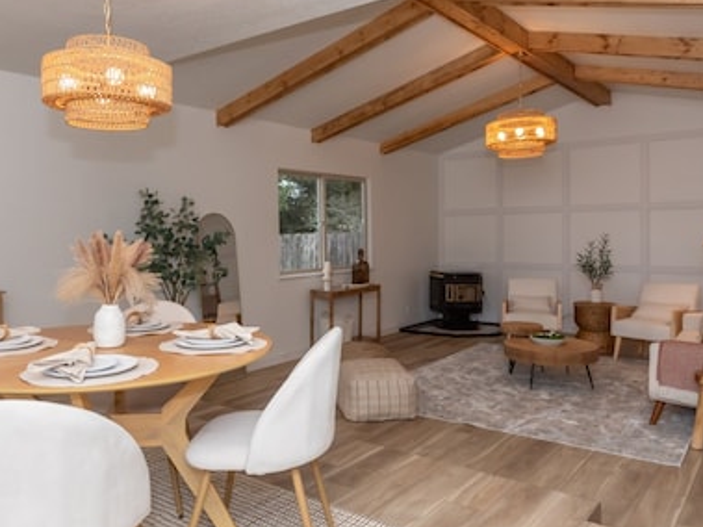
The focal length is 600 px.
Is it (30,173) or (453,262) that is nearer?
(30,173)

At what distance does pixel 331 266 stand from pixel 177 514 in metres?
4.85

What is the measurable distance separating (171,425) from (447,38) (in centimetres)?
443

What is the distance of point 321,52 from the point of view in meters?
5.02

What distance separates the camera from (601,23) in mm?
5055

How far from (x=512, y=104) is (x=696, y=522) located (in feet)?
19.2

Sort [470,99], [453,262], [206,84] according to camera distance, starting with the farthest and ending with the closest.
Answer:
[453,262] → [470,99] → [206,84]

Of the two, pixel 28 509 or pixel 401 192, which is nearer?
pixel 28 509

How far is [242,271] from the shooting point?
234 inches

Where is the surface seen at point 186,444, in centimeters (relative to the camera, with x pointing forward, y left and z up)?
(237, 68, -74)

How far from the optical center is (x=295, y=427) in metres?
2.08

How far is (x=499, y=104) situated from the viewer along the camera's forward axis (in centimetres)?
748

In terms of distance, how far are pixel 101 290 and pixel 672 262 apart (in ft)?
23.6

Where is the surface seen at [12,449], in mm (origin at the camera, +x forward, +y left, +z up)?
(1343, 815, -448)

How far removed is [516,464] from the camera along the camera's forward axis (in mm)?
3454

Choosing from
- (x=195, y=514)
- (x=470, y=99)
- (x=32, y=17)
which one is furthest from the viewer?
(x=470, y=99)

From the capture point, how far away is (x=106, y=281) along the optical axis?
2.30 metres

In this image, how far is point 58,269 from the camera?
4463 millimetres

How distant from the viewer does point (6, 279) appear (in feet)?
13.7

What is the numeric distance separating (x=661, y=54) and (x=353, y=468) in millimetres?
4134

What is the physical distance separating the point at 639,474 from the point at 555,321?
3.52 meters

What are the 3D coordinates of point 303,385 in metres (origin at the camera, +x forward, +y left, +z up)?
(2.05, 0.17, -0.42)

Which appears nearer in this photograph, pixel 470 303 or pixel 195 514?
pixel 195 514
